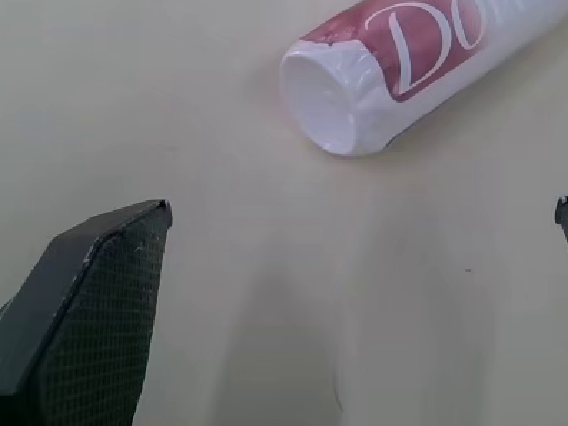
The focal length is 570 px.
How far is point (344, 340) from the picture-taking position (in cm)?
13.9

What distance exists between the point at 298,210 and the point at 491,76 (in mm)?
101

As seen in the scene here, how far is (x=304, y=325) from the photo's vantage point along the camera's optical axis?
0.142m

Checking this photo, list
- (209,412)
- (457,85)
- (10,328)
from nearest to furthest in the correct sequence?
(10,328) < (209,412) < (457,85)

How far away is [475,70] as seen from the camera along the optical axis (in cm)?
18.2

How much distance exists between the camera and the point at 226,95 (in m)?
0.192

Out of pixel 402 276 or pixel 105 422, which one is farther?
pixel 402 276

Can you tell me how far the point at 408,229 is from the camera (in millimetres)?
161

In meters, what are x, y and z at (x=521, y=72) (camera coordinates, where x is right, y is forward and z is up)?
(0.092, 0.211, 0.055)

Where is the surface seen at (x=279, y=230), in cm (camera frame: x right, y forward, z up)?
(-0.1, 16.0, -0.5)

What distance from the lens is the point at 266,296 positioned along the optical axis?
146mm

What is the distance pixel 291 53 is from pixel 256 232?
0.052 m

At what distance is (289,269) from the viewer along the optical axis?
0.498 ft

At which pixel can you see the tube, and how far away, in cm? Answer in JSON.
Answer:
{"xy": [444, 30], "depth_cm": 16.7}

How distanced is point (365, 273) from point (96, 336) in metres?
0.092

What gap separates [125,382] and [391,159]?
0.124 meters

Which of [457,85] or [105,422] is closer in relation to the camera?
[105,422]

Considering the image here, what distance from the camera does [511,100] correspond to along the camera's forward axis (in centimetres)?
20.2
